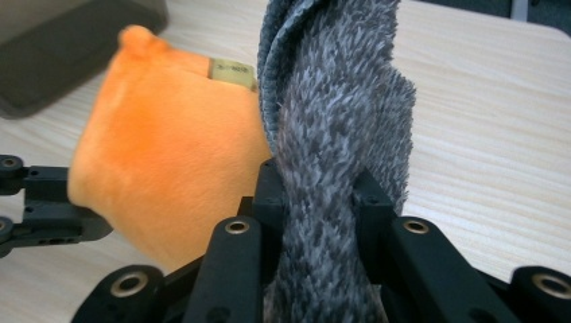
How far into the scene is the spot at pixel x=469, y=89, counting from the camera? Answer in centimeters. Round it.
29
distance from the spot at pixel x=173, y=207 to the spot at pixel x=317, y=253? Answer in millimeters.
67
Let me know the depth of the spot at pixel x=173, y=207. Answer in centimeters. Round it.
11
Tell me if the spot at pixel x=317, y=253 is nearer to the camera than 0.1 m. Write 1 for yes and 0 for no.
1
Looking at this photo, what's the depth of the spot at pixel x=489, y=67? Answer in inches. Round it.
12
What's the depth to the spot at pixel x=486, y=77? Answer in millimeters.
299
